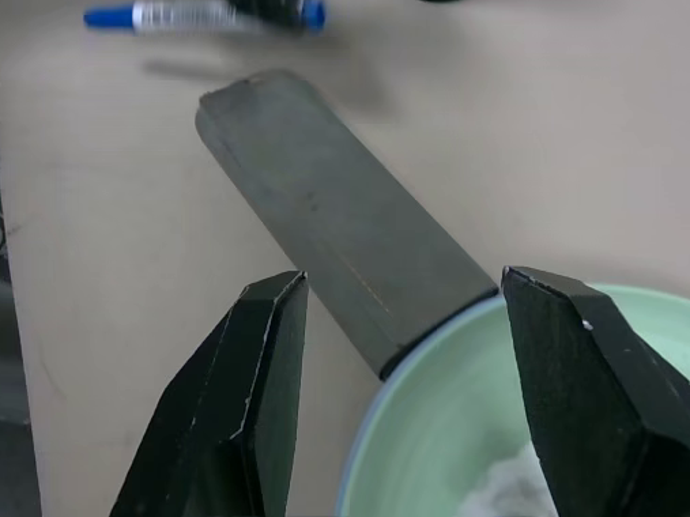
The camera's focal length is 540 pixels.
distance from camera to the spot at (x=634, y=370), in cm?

approximately 6.1 cm

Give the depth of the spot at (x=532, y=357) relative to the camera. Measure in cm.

approximately 8.6 cm

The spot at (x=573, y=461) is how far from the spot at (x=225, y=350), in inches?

approximately 1.8 in

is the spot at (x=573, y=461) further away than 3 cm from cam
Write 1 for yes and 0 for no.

1

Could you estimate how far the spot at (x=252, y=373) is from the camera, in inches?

approximately 2.5 in

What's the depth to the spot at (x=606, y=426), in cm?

approximately 6.1 cm

